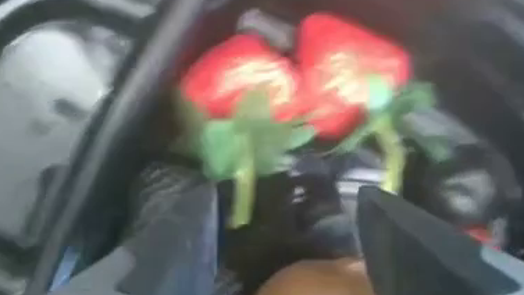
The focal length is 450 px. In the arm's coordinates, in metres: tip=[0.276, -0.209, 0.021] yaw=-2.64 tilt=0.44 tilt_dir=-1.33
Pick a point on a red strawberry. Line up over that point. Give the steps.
Red strawberry: at (345, 56)
Where the gripper would land: (286, 214)
Gap right in the image ≈ 0.015 m
Gap up in the image ≈ 0.040 m
Image right, in the arm's axes = (cos(yaw), sin(yaw)) = (cos(-2.64), sin(-2.64)) = (-0.877, -0.481)
Image up, in the arm's axes = (-sin(yaw), cos(yaw)) = (0.481, -0.877)
Move = gap right * image right + gap up * image up = 0.015 * (-0.877, -0.481) + 0.040 * (0.481, -0.877) = (0.006, -0.042) m
Target = tip + move = (0.276, -0.209) + (0.006, -0.042) = (0.282, -0.251) m
Distance to move = sqrt(0.006^2 + (-0.042)^2) = 0.042 m
Lined up before moving (within 0.02 m)? 0.042 >= 0.02, so no
